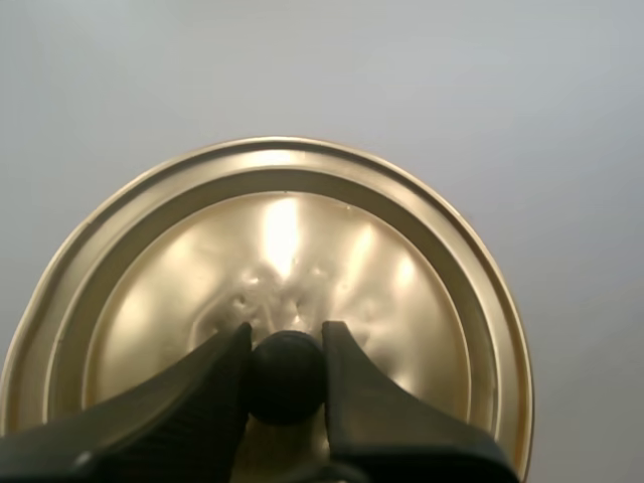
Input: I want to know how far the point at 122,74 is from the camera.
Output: That's 28 centimetres.
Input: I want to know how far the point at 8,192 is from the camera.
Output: That's 25 centimetres.
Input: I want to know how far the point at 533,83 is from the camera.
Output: That's 29 centimetres.
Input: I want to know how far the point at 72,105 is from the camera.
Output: That's 27 centimetres.
